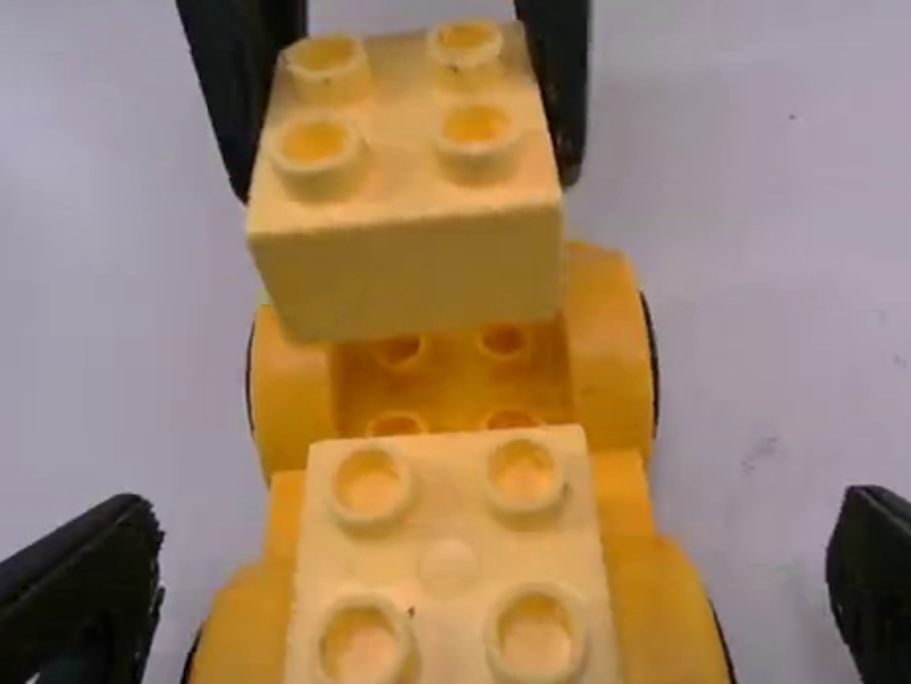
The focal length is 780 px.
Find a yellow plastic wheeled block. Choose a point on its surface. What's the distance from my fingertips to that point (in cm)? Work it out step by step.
Where the fingertips would meet: pixel (499, 534), depth ~ 9.5 cm
Yellow plastic wheeled block: pixel (574, 368), depth ~ 10.7 cm
Forward = object depth - fingertip depth = 10.7 - 9.5 = 1.2 cm
Right of the fingertips ~ 1.0 cm
Down from the fingertips ~ -1.9 cm
Distance = sqrt(forward**2 + right**2 + down**2) = sqrt(1.2**2 + 1.0**2 + (-1.9)**2) = 2.5 cm
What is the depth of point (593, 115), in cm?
19.2
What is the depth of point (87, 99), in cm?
20.6
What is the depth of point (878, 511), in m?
0.084
